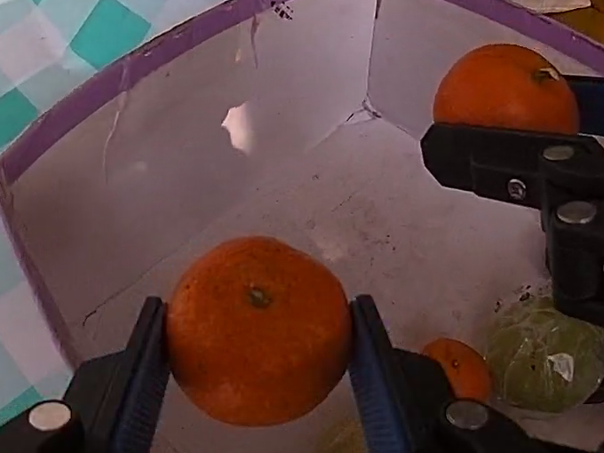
[request] width of the orange at pixel [256, 317]?
[reply] Approximately 3.7 cm
